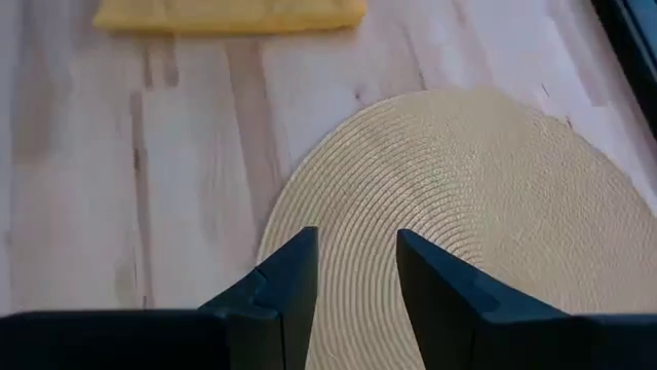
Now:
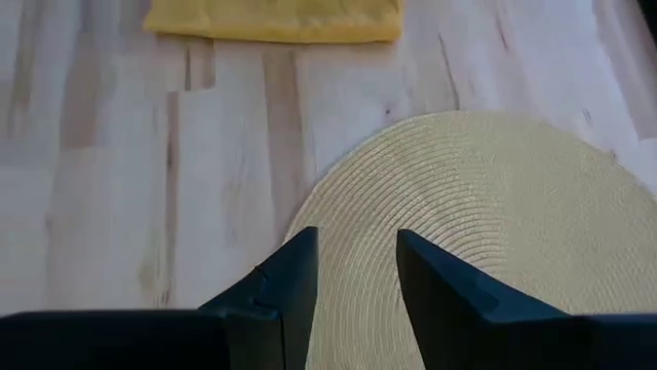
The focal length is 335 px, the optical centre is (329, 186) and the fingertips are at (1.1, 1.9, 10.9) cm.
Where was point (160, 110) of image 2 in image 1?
[123, 112]
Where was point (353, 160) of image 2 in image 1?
[327, 147]
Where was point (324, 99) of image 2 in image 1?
[293, 88]
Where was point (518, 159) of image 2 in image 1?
[486, 134]
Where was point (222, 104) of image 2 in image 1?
[187, 101]
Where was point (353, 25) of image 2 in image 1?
[317, 11]
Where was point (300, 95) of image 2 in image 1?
[267, 86]
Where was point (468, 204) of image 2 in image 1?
[442, 180]
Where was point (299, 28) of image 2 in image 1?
[262, 18]
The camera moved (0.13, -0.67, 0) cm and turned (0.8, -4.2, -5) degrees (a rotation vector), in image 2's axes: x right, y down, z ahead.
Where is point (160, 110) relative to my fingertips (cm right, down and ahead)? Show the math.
Match in image 1: (123, 112)
Lens distortion: small
Without the rotation = (123, 112) rotated by (-0.8, 4.2, 5) degrees = (163, 104)
Disparity in y = 104 - 110 = -6 px, too small to triangulate
Estimated depth ≈ 29.4 cm
Right of the camera ≈ -15.0 cm
Down from the camera ≈ -6.7 cm
Offset = (right, down, depth) - fingertips = (-15.0, -6.7, 29.4) - (1.1, 1.9, 10.9) = (-16.1, -8.6, 18.5) cm
Would closing now pinch that exact spot? no
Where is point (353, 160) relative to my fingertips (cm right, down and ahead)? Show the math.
Match in image 1: (327, 147)
Lens distortion: small
Without the rotation = (327, 147) rotated by (-0.8, 4.2, 5) degrees = (355, 153)
Disparity in y = 153 - 160 = -7 px, too small to triangulate
Estimated depth ≈ 28.7 cm
Right of the camera = (x - centre x) × depth / focal length = (353 - 329) × 28.7 / 335 = 2.1 cm
Down from the camera = (y - centre y) × depth / focal length = (160 - 186) × 28.7 / 335 = -2.2 cm
Offset = (right, down, depth) - fingertips = (2.1, -2.2, 28.7) - (1.1, 1.9, 10.9) = (1.0, -4.1, 17.8) cm
Would closing now pinch that exact spot? no
